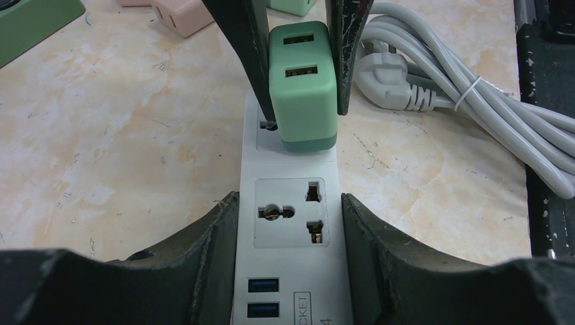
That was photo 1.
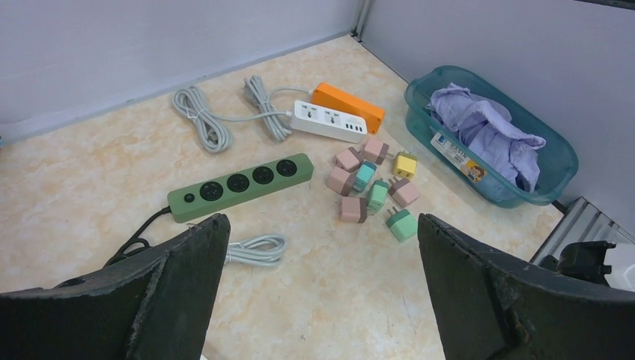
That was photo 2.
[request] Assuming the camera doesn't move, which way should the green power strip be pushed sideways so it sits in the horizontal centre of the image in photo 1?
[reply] right
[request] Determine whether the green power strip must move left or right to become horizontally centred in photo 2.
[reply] right
